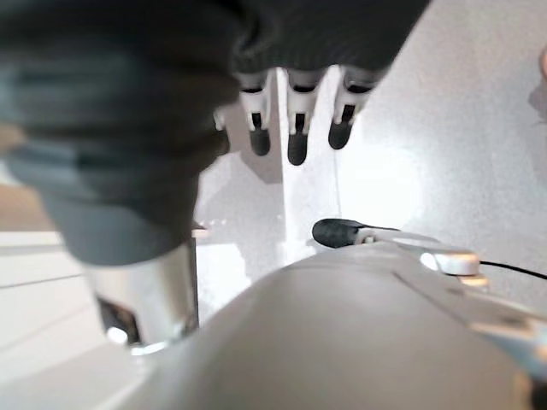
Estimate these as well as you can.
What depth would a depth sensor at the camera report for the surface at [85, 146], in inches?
Approximately 2.0 in.
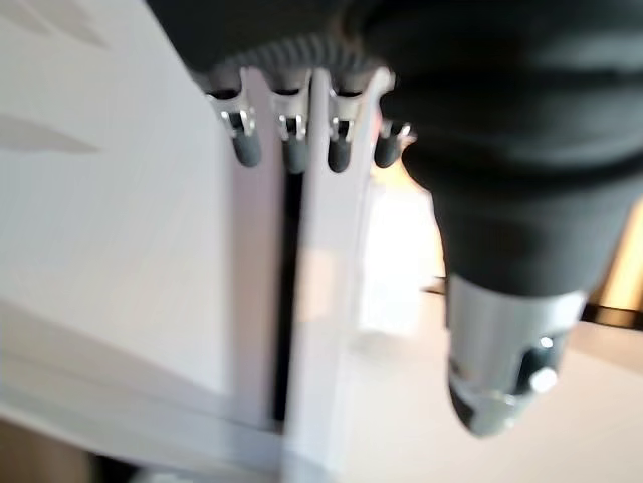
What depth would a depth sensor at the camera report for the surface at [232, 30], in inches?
Approximately 2.5 in.
